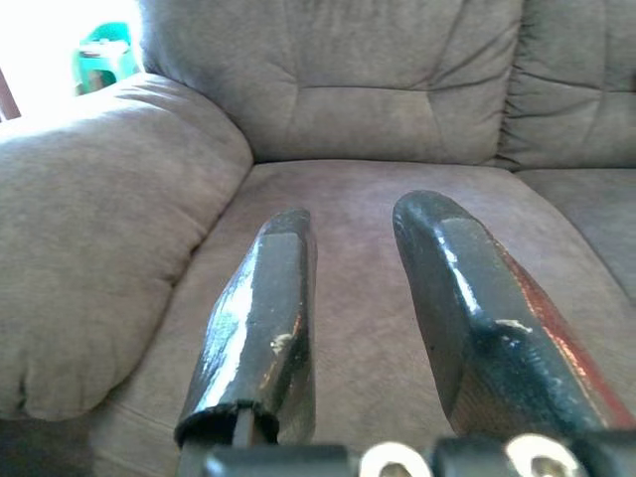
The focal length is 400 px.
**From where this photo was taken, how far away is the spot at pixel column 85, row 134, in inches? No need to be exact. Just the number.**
17

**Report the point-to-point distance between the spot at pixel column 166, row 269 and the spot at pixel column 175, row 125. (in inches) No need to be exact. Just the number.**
10

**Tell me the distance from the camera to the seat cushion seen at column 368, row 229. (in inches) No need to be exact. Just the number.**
19

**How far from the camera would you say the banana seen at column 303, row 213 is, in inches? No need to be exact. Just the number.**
no banana in this image

